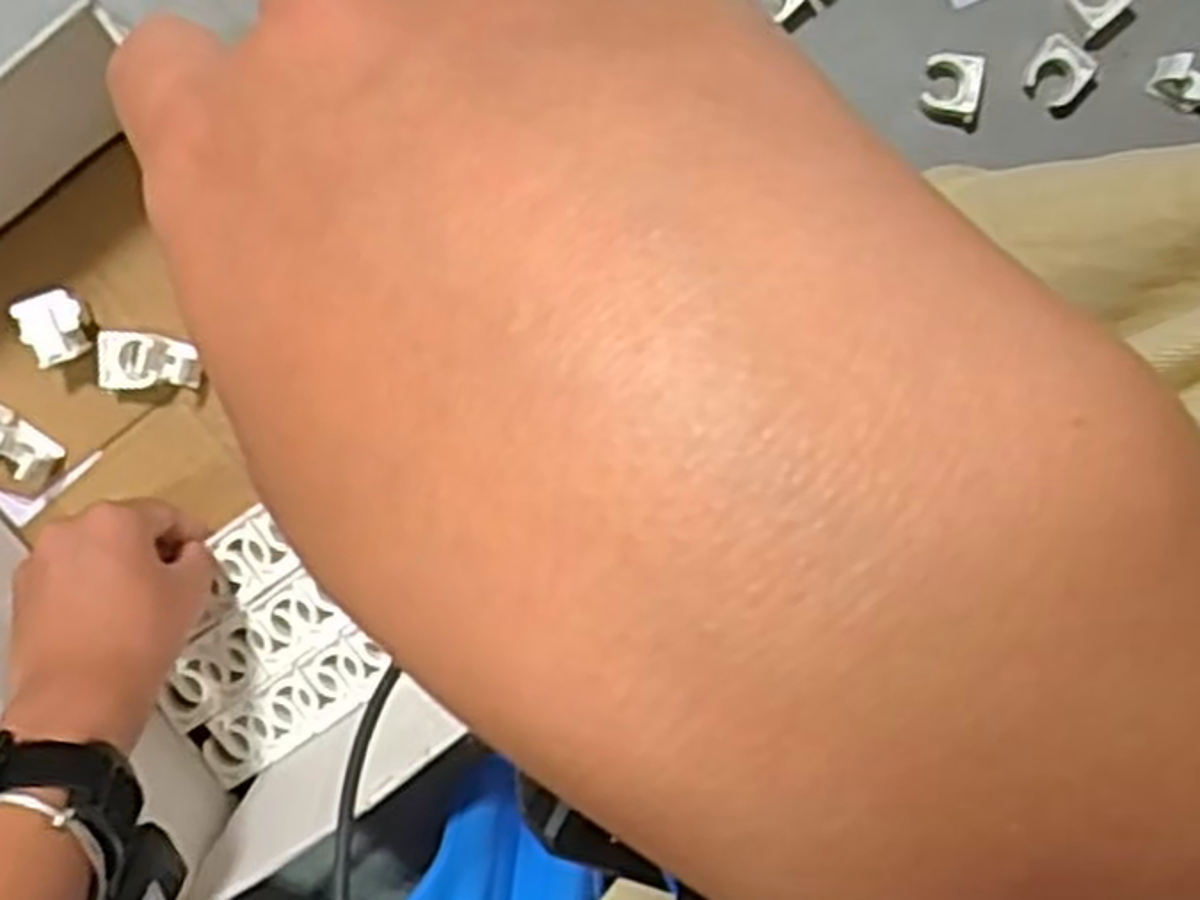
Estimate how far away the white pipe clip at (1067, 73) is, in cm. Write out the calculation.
Opposite edges: (1078, 44), (1032, 97)
True size: about 3.4 cm
Apparent size = sqrt((1078 - 1032)^2 + (97 - 44)^2) = 70 px
Focal length: about 1180 px
Distance from the camera = focal length * true size / apparent size = 1180 * 3.4 / 70 = 57.3 cm
